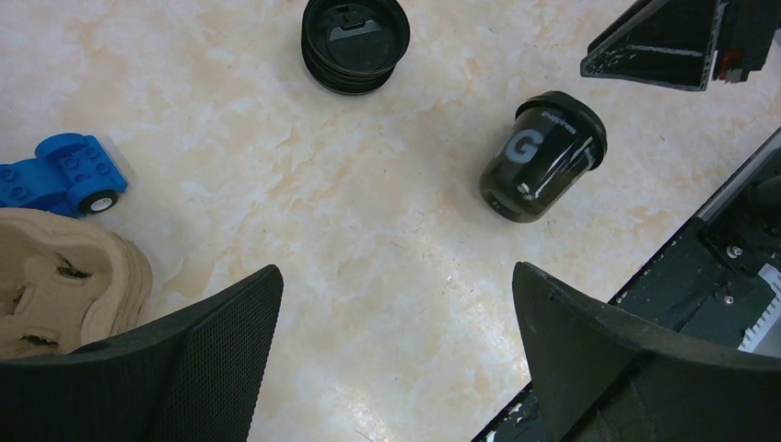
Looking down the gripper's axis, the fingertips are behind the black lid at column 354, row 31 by 0.277 meters.
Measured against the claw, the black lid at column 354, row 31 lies left.
